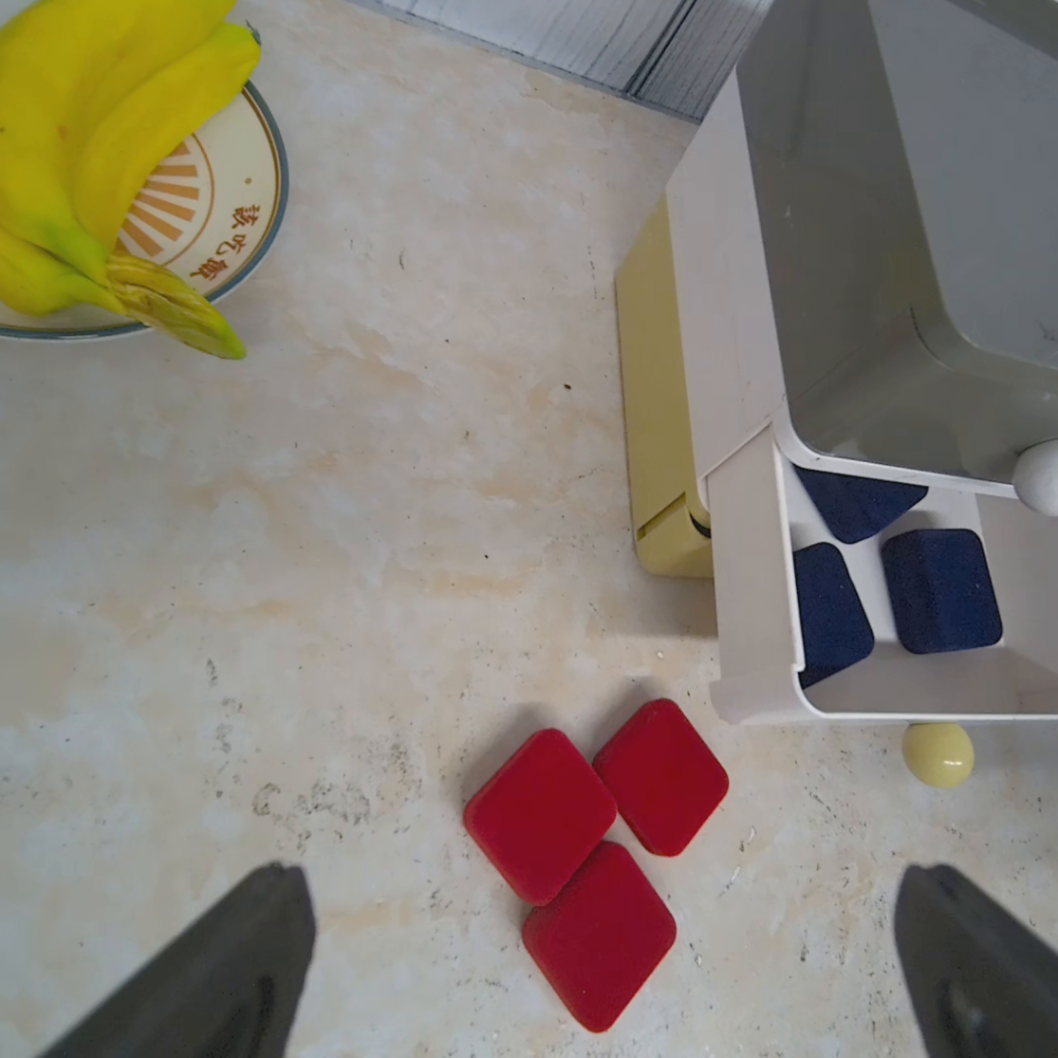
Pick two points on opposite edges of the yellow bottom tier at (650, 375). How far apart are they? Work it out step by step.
Physical span ≈ 19.9 cm
Opposite edges: (633, 244), (678, 577)
Apparent span = √((678 − 633)² + (577 − 244)²) = 336 px
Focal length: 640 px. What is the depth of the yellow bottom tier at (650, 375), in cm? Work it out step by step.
Depth = focal length × physical span / apparent span = 640 × 19.9 / 336 = 37.9 cm
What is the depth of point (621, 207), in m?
0.451
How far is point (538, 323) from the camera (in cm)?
39.4
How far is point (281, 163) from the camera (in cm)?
33.6
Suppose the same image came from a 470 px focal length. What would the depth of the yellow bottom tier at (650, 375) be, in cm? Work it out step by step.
Depth = focal length × physical span / apparent span = 470 × 19.9 / 336 = 27.8 cm
